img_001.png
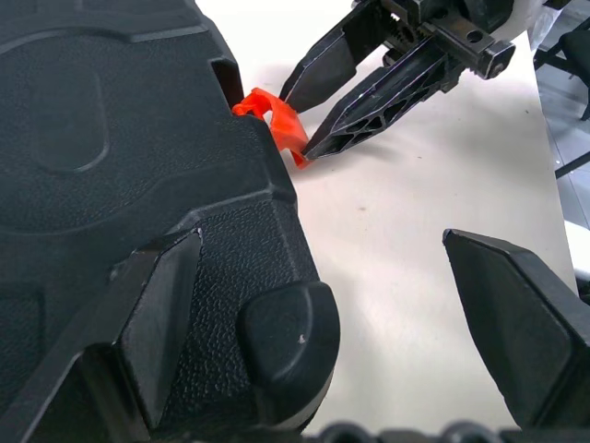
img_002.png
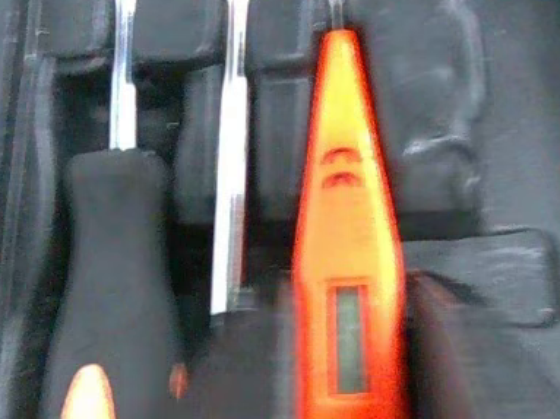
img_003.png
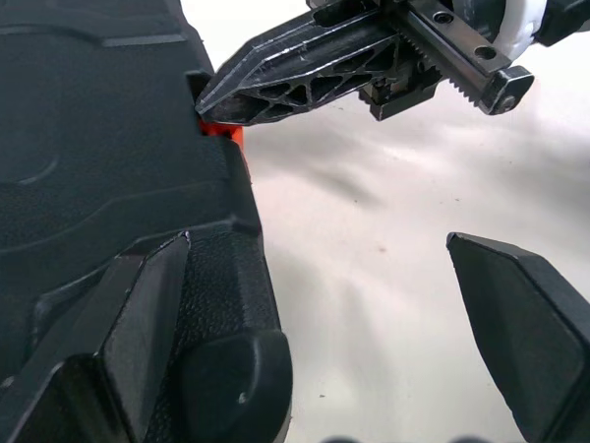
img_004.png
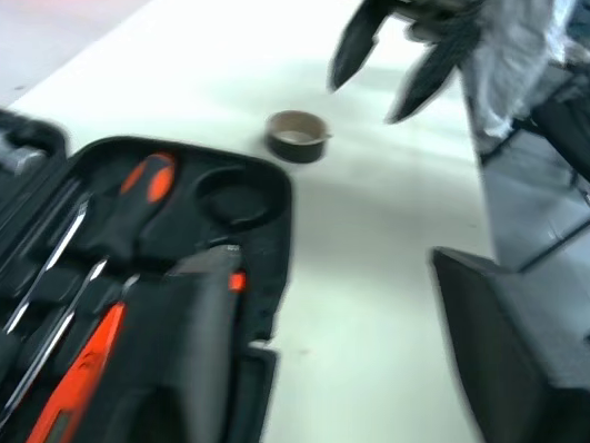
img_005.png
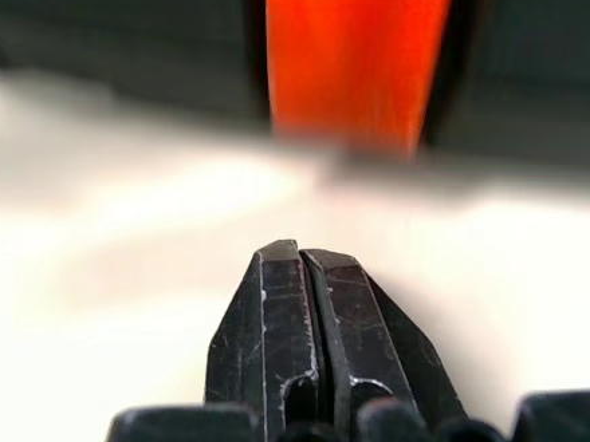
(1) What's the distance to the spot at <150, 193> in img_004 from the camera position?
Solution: ~9.5 inches.
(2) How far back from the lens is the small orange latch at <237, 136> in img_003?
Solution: ~5.4 inches.
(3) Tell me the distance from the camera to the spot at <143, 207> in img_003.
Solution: ~4.1 inches.
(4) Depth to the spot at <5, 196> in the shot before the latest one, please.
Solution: ~8.6 inches.
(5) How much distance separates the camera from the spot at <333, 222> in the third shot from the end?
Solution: ~6.8 inches.
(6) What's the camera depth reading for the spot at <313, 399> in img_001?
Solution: ~3.3 inches.
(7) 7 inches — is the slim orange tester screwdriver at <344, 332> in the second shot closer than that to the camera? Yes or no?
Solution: Yes.
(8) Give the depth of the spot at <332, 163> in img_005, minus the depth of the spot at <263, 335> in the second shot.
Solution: 1.9 inches.
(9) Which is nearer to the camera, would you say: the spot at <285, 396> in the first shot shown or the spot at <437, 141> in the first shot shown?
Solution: The spot at <285, 396> in the first shot shown.
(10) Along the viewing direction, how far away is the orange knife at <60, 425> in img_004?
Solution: ~5.7 inches.
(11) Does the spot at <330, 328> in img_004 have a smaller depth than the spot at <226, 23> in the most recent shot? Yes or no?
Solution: No.
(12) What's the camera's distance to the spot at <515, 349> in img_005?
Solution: ~4.0 inches.
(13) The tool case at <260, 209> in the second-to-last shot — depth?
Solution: ~10.0 inches.
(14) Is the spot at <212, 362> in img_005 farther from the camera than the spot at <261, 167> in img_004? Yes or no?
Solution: No.
